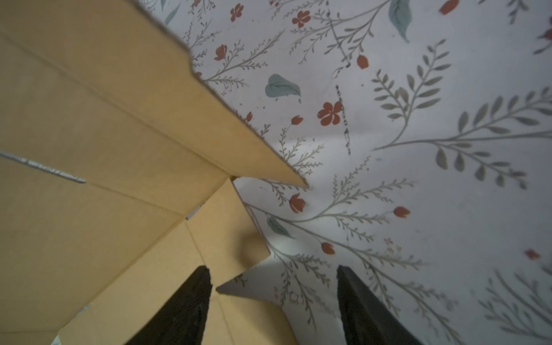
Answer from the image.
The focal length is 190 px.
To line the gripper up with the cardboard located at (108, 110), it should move 6.8 cm left and 7.2 cm up.
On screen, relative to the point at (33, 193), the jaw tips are lower.
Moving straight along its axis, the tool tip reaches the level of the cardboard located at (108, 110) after 1.7 cm.
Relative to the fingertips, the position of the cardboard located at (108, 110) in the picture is higher.
